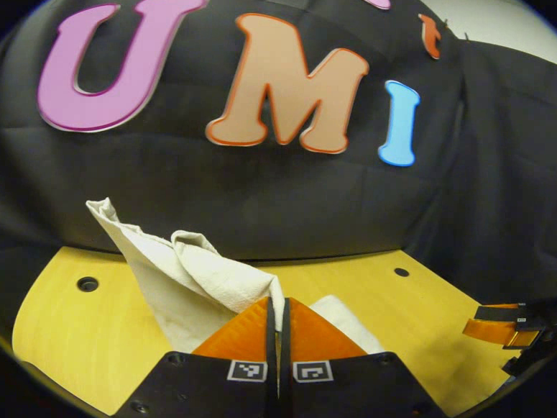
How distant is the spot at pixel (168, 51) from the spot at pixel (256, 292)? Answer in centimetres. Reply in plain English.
Straight-line distance, the spot at pixel (256, 292) to the spot at pixel (168, 51): 38.8 cm.
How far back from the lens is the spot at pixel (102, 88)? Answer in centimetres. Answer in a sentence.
From where the picture was taken, the spot at pixel (102, 88) is about 23.2 cm away.
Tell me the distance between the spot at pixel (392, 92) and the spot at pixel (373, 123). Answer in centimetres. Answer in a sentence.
The real-world distance between the spot at pixel (392, 92) and the spot at pixel (373, 123) is approximately 10.9 cm.
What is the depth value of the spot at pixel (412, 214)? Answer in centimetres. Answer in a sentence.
The distance between the lens and the spot at pixel (412, 214) is 61.6 cm.
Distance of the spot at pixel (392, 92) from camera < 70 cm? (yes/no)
yes
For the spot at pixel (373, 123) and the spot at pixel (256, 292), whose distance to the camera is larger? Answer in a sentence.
As for the spot at pixel (373, 123) and the spot at pixel (256, 292), the farther away is the spot at pixel (373, 123).
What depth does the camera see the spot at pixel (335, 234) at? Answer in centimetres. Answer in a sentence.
The range from the camera to the spot at pixel (335, 234) is 53.1 cm.
